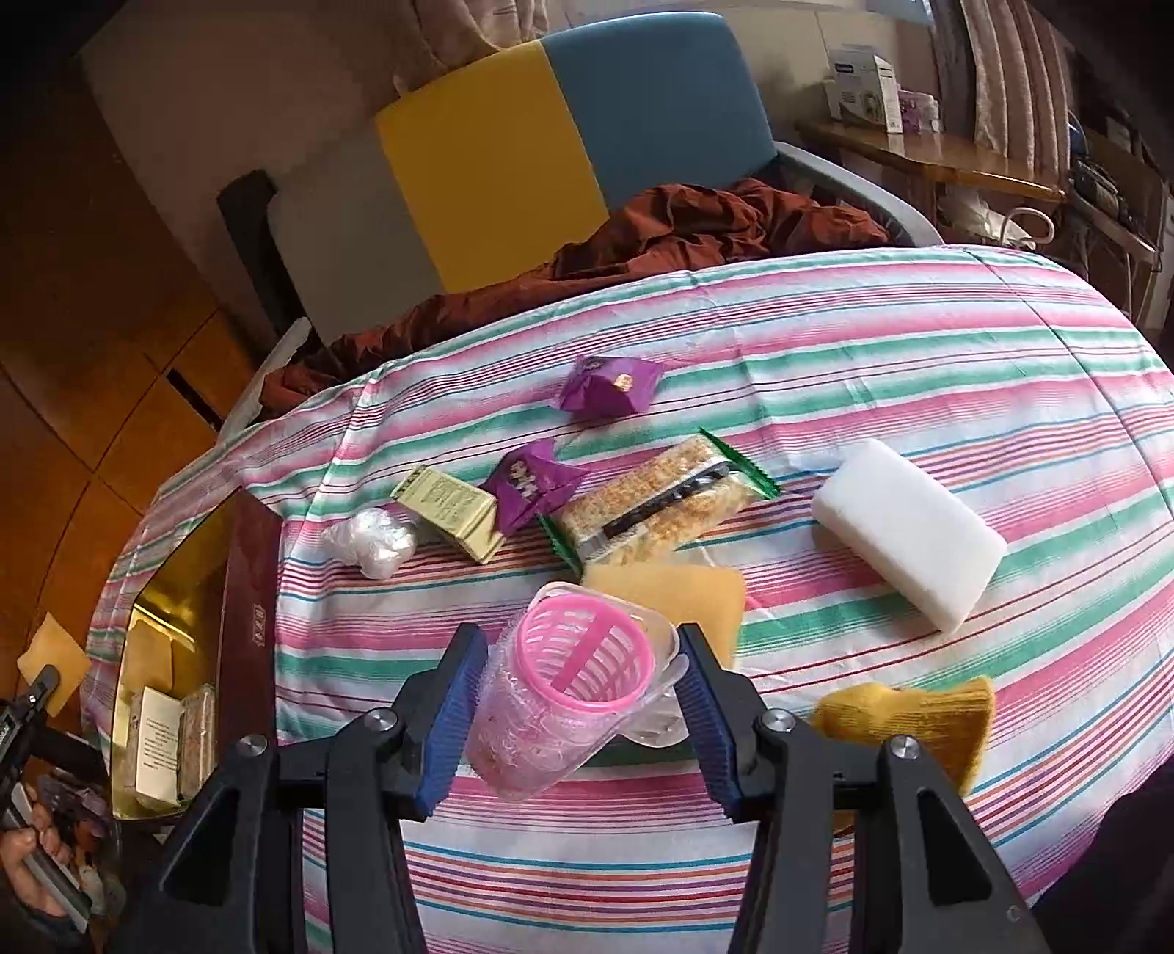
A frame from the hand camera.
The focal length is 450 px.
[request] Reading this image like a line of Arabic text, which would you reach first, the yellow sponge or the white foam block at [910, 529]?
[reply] the white foam block
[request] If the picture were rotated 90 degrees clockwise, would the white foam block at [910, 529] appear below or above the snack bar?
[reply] below
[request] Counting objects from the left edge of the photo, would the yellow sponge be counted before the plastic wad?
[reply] no
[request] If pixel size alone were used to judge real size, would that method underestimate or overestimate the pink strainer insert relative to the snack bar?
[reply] overestimate
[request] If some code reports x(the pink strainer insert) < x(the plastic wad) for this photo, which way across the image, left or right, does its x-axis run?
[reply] left
